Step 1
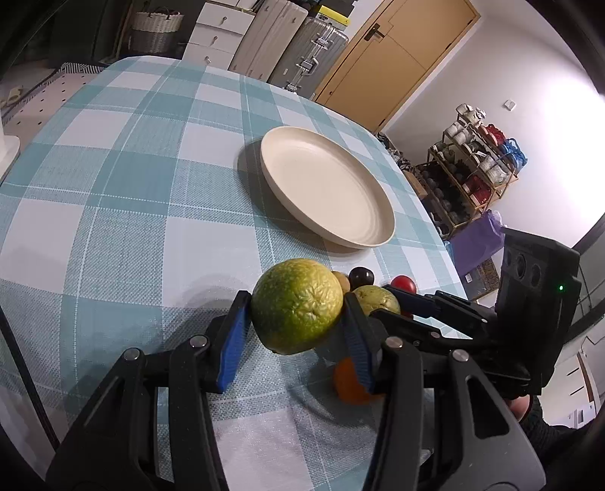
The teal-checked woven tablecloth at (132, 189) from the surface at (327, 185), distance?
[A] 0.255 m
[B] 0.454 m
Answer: [A] 0.255 m
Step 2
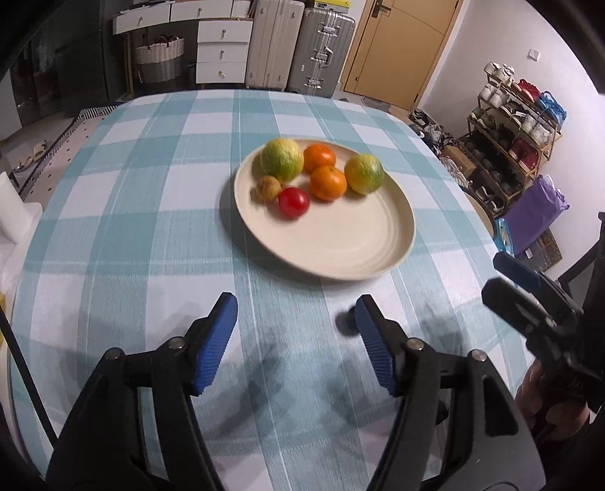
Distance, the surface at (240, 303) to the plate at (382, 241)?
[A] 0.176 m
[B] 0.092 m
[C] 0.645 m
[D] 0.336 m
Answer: [A] 0.176 m
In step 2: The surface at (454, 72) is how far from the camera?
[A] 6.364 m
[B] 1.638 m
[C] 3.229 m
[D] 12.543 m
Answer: [B] 1.638 m
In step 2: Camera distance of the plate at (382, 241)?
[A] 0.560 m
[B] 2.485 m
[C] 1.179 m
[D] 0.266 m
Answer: [D] 0.266 m
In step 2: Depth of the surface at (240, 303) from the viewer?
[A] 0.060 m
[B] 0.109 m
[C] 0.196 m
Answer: [C] 0.196 m
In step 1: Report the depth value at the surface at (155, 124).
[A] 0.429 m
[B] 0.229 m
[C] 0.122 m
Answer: [B] 0.229 m
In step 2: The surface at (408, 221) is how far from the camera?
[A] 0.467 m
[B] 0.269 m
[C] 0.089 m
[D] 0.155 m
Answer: [B] 0.269 m
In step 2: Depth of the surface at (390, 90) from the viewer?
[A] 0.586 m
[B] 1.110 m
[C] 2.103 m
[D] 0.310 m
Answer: [C] 2.103 m
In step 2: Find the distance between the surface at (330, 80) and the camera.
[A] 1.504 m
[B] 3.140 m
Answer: [A] 1.504 m
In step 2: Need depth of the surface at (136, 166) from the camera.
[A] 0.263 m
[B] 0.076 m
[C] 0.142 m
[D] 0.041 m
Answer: [A] 0.263 m
